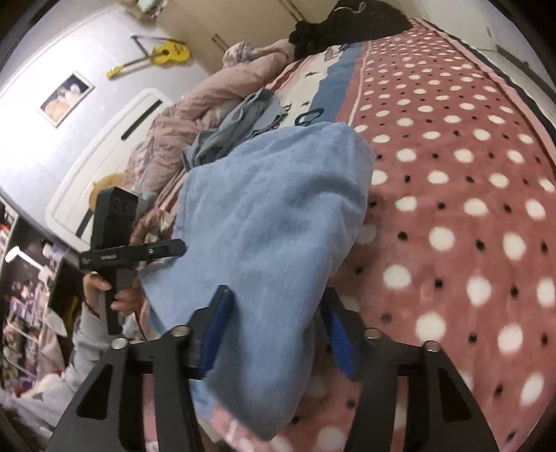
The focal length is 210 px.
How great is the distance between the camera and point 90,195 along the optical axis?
1.094 m

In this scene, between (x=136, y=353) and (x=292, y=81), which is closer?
(x=136, y=353)

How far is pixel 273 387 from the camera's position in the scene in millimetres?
84

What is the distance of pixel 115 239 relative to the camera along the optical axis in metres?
0.228

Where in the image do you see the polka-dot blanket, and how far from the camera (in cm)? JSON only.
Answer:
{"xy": [452, 209], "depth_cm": 11.5}

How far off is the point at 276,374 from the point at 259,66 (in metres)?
1.086

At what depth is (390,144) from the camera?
183mm

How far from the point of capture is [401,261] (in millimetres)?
126

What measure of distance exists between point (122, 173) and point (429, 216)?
1.690 meters

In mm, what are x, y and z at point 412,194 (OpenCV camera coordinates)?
(112, -34, 143)

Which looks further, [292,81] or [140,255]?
[292,81]

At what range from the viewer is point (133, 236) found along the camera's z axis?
15.78 inches

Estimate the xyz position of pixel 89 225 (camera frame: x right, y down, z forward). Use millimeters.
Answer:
(-1310, -83, 1111)

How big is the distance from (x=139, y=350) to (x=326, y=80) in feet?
1.831

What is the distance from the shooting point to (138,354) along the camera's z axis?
61 mm

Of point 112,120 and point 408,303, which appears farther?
point 112,120

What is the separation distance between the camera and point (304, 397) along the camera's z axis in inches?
4.55

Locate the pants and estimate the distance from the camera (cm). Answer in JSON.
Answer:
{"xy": [271, 223], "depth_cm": 11.4}

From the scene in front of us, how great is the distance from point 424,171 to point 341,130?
0.086 meters
